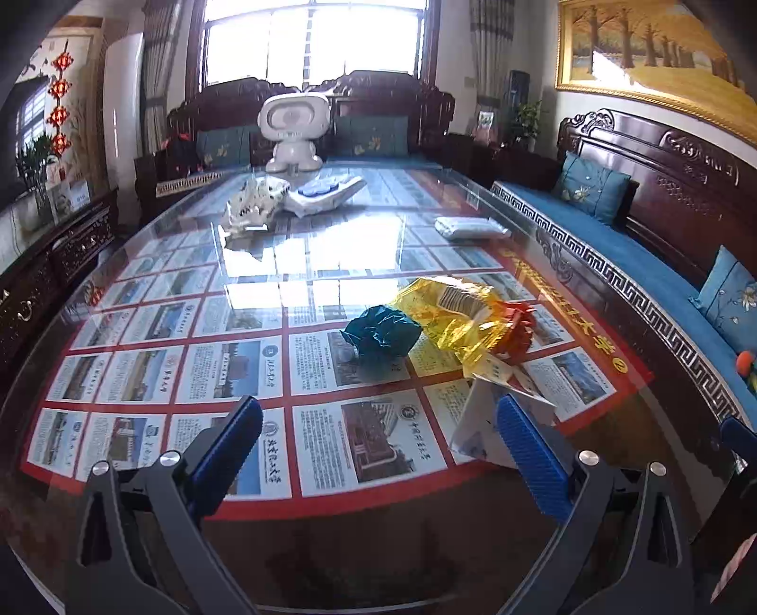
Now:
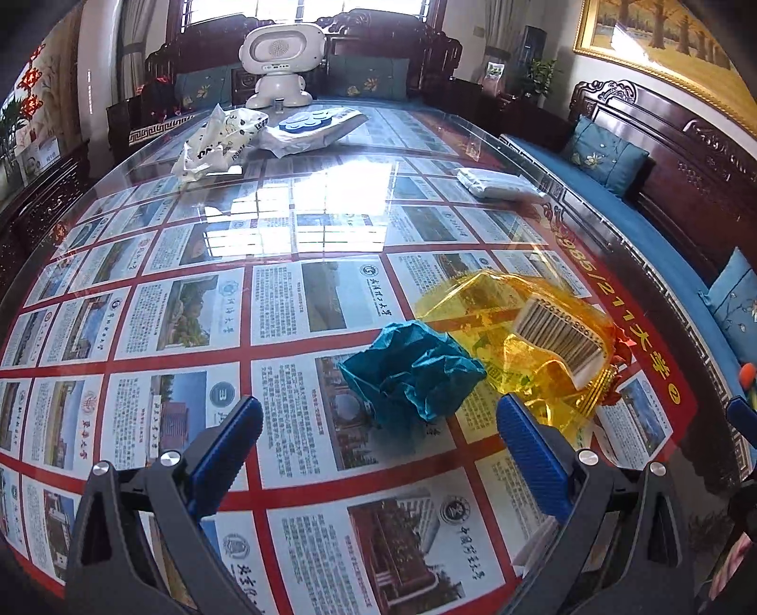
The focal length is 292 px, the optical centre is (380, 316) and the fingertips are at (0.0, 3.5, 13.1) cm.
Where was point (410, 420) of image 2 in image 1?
[380, 359]
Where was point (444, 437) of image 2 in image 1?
[403, 372]
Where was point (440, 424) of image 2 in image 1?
[400, 364]
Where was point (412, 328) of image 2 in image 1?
[380, 306]
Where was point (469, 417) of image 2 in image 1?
[420, 363]
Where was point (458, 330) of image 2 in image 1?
[414, 315]
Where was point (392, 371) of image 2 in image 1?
[367, 327]
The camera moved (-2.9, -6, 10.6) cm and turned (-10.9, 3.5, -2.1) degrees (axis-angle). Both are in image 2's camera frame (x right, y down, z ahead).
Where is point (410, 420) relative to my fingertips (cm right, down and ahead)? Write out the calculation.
Match in image 1: (380, 359)
Lens distortion: small
Corrected for the turn = (380, 359) rotated by (10.9, -3.5, 2.1) degrees = (362, 303)
Disparity in y = 303 − 420 = -117 px
Pixels from centre = 303 − 316 = -13 px
Depth = (focal length × move down − pixels from centre × move ahead) ÷ disparity = (292 × (-6) − (-13) × 10.6) ÷ (-117) = (-1752 − (-137.8)) ÷ (-117) = -1614.2 ÷ (-117) = 13.8 cm
Right of the camera ≈ 1.5 cm
Down from the camera ≈ 5.2 cm
Offset = (right, down, depth) − fingertips = (1.5, 5.2, 13.8) − (0.0, 3.5, 13.1) = (1.5, 1.7, 0.7) cm
Between the fingers? no
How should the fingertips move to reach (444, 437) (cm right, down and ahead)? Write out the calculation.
Match in image 1: (403, 372)
Lens distortion: small
Corrected for the turn = (403, 372) rotated by (10.9, -3.5, 2.1) degrees = (384, 316)
Disparity in y = 316 − 437 = -121 px
Pixels from centre = 316 − 316 = 0 px
Depth = (focal length × move down − pixels from centre × move ahead) ÷ disparity = (292 × (-6) − 0 × 10.6) ÷ (-121) = (-1752 − 0) ÷ (-121) = -1752 ÷ (-121) = 14.5 cm
Right of the camera ≈ 3.5 cm
Down from the camera ≈ 6.5 cm
Offset = (right, down, depth) − fingertips = (3.5, 6.5, 14.5) − (0.0, 3.5, 13.1) = (3.5, 3.0, 1.4) cm
Between the fingers? no
